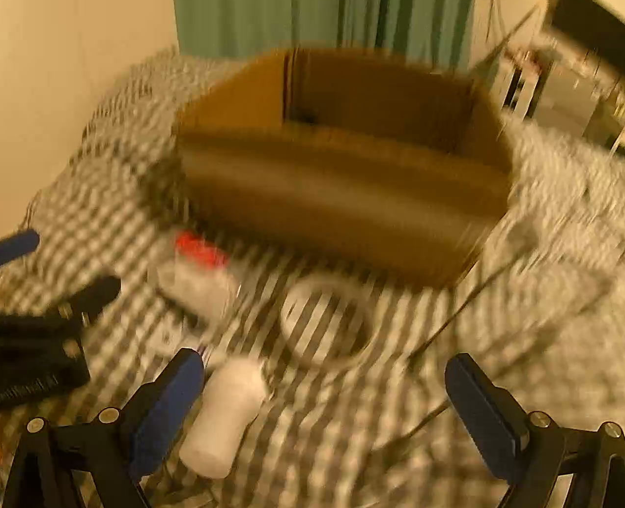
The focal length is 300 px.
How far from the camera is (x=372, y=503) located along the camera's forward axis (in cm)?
13.2

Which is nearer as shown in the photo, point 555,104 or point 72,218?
point 72,218

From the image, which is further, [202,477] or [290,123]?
[290,123]

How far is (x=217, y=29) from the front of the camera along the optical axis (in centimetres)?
89.7

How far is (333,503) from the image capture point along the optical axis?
5.42 inches

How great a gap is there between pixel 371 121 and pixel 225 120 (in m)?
0.202

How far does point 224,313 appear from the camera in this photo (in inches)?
9.88

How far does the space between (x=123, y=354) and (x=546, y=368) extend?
330 mm

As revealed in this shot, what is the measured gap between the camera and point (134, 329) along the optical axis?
23.5cm

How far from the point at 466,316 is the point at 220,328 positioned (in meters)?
0.228

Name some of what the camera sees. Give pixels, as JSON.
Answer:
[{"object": "white bottle", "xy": [225, 417]}]

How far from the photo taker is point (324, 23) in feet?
5.246

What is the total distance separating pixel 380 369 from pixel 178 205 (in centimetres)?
26.7

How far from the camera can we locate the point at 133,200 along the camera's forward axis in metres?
0.282

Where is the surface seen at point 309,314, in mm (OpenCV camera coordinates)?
(-3, 55, 274)

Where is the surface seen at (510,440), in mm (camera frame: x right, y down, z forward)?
(53, 50, 57)

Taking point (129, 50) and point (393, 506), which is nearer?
point (393, 506)

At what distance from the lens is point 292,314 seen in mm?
274
